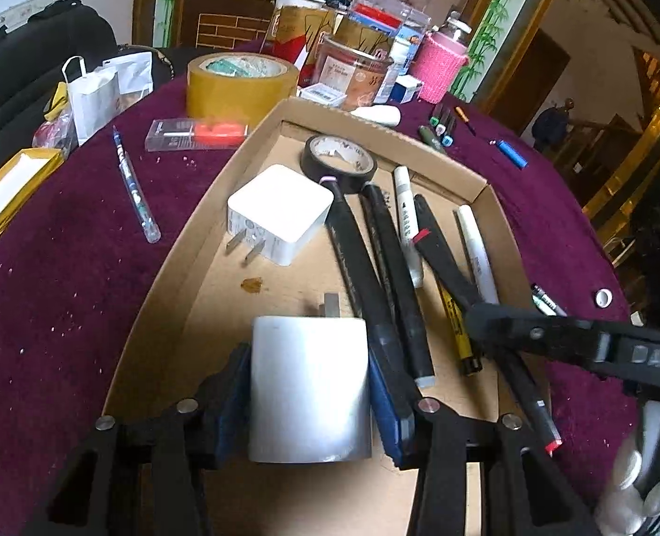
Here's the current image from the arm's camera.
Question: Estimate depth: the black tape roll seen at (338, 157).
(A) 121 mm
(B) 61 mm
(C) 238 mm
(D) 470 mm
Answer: (C) 238 mm

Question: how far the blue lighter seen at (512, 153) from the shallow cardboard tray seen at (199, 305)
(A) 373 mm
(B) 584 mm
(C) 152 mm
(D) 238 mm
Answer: (B) 584 mm

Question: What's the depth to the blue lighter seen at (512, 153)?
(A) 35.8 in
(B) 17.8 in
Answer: (B) 17.8 in

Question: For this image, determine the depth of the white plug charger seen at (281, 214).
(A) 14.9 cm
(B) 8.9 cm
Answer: (A) 14.9 cm

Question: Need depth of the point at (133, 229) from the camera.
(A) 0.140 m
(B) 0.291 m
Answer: (A) 0.140 m

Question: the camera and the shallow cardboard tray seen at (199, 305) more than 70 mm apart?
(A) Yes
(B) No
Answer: (A) Yes

